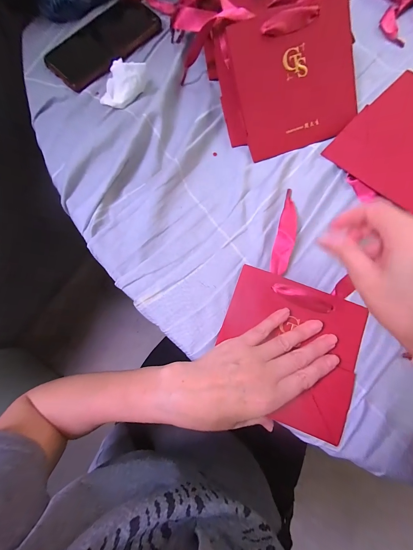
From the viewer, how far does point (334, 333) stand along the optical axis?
0.260 meters

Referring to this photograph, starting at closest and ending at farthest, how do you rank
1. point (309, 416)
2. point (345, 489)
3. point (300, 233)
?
1. point (309, 416)
2. point (300, 233)
3. point (345, 489)

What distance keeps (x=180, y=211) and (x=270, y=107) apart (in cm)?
16.4

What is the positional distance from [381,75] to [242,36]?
20.8cm

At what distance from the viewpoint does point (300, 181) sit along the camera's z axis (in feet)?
0.977

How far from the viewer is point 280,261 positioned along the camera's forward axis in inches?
10.67

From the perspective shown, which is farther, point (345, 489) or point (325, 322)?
point (345, 489)

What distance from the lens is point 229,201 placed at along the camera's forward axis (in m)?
0.289

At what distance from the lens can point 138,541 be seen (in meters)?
0.188

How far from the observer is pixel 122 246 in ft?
0.885

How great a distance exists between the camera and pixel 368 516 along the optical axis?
2.969 feet

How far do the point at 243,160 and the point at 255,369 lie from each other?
0.244 meters

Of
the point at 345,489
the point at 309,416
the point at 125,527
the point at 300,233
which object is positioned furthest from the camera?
the point at 345,489

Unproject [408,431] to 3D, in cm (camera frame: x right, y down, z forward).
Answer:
(19.3, 15.0, 24.5)

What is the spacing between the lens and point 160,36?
33.3 centimetres

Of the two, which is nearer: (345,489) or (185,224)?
(185,224)

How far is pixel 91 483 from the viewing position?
206 mm

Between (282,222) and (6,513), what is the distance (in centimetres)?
34.5

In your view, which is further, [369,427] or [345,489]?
[345,489]

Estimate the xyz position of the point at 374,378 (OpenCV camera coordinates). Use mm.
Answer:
(165, 102, 251)

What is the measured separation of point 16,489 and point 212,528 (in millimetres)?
170

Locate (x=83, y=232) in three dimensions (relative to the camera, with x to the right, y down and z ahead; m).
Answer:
(-0.152, -0.053, 0.279)

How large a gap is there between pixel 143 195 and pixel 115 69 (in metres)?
0.166
